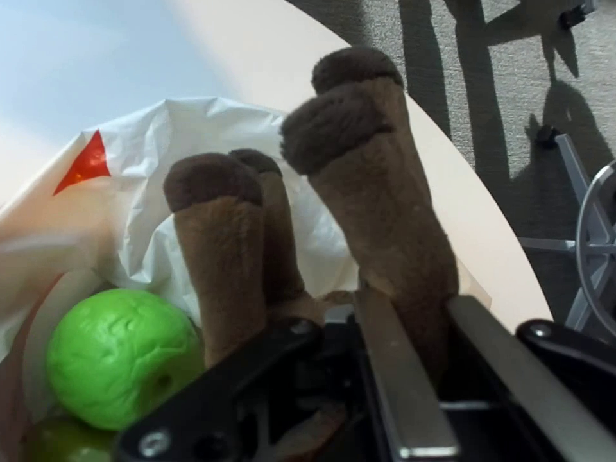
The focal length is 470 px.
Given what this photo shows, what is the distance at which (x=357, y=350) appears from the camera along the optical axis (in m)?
0.10

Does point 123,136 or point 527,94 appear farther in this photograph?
point 527,94

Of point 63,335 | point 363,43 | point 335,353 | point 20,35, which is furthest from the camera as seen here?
point 363,43

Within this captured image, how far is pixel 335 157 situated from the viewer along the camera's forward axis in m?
0.12

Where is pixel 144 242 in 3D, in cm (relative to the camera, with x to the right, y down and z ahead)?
(-9.8, 0.7, 28.3)

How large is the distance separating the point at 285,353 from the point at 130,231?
0.668ft

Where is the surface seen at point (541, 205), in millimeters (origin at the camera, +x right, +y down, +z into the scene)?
(700, -78, 1415)

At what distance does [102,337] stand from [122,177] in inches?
3.72

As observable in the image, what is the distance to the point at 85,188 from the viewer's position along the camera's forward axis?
0.923ft

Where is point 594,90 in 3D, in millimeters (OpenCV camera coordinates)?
(927, -454, 1533)

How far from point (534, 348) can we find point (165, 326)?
189 millimetres

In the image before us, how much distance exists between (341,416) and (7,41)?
12.35 inches

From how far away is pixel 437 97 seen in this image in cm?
131.6

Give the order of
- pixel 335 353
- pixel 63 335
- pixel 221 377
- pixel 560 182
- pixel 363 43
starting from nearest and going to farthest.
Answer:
pixel 221 377, pixel 335 353, pixel 63 335, pixel 363 43, pixel 560 182

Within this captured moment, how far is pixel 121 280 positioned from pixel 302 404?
0.683 feet

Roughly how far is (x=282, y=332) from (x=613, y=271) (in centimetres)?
145.2

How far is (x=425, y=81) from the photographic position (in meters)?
1.31

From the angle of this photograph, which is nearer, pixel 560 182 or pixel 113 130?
pixel 113 130

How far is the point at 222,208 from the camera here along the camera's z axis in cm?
13.3

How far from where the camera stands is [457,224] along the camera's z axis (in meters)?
0.40

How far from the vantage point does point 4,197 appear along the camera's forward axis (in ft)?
0.95

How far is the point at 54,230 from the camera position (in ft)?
0.89

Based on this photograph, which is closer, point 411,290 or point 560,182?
point 411,290
